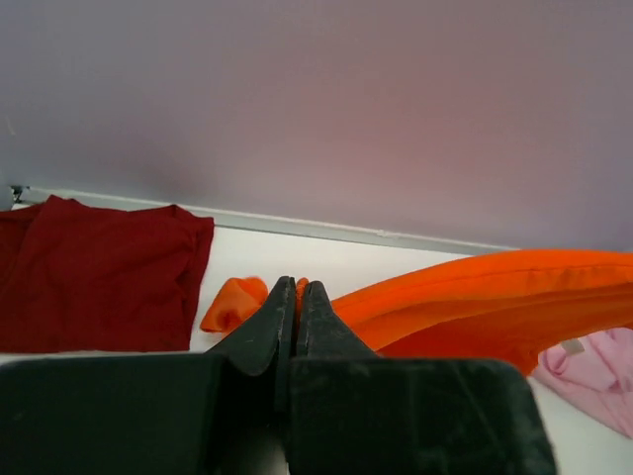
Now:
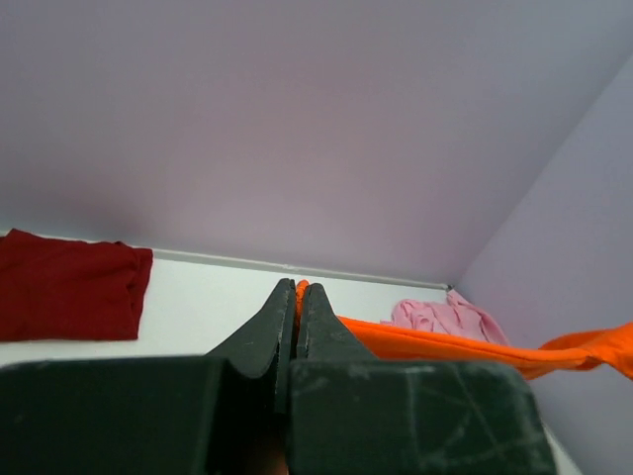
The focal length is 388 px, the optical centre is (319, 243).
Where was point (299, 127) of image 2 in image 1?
[420, 52]
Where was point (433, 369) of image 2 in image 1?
on the gripper
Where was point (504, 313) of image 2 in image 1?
out of view
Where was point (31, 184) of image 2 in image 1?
[60, 140]
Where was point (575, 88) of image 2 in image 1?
out of view
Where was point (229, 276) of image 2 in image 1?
[308, 252]
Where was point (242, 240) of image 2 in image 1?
[327, 204]
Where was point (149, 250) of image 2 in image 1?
[210, 220]
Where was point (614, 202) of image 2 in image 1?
out of view
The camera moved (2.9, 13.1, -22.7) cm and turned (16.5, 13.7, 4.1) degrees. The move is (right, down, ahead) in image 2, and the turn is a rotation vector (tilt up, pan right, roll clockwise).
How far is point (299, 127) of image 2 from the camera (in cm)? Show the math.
Match in image 1: (420, 52)
Lens distortion: small
Corrected for the turn = (420, 52) rotated by (-16.5, -13.7, -4.1) degrees = (311, 177)
Shift in y = 177 - 127 = 50 px
Pixels from centre = 177 - 243 = -66 px
Depth = (focal length * move down - pixels from centre * move ahead) / shift = (388 * 13.1 - (-66) * (-22.7)) / 50 = (5082.8 - 1498.2) / 50 = 3584.6 / 50 = 71.7 cm
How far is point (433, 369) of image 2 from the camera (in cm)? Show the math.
Match in image 1: it moves with the camera, so can't triangulate
Depth by eye ~ 3.3 cm
